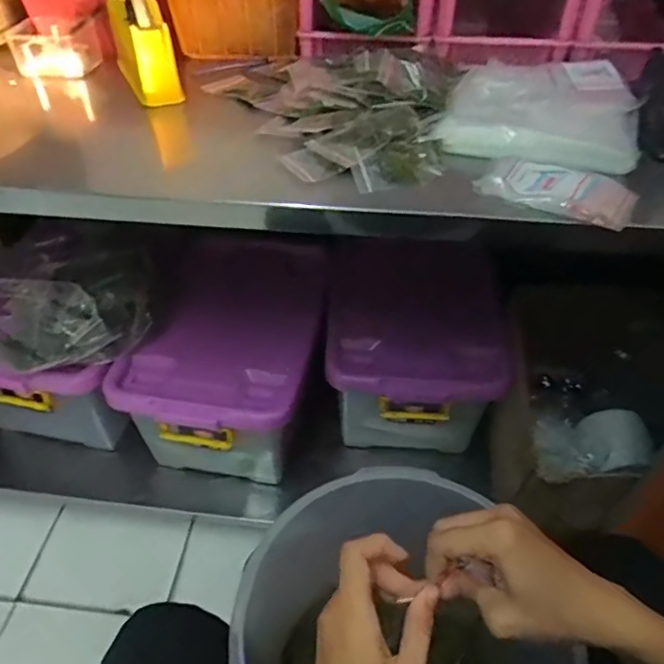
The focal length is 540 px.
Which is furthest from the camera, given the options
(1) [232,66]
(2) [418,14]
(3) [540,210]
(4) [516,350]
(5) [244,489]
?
(5) [244,489]

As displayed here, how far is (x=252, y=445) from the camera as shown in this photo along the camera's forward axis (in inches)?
44.08

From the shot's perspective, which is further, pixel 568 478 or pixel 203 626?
pixel 568 478

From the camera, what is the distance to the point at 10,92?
0.826 m

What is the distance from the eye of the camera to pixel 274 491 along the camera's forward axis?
1160 mm

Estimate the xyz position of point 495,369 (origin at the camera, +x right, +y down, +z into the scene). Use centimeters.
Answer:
(30.1, 6.9, 100.0)

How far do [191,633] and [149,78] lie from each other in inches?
25.98

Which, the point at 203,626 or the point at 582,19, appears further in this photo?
the point at 582,19

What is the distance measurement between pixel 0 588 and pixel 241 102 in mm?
1199

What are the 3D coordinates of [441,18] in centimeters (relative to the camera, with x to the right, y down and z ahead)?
(16.2, -46.5, 80.6)

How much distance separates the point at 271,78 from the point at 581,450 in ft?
2.608

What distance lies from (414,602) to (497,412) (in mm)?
752

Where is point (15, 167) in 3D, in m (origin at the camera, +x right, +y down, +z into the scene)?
(-0.512, -0.266, 0.877)

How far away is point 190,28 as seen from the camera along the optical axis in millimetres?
875

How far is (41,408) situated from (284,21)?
0.832m

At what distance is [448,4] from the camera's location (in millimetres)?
794

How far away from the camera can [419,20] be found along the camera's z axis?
2.625 ft

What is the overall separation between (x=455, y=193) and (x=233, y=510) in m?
0.859

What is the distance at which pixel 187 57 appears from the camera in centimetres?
89.8

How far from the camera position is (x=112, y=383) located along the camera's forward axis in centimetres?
104.0

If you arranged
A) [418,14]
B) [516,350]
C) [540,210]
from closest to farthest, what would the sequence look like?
[540,210] → [418,14] → [516,350]

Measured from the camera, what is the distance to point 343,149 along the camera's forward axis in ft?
1.970

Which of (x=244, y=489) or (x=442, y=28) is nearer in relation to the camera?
(x=442, y=28)
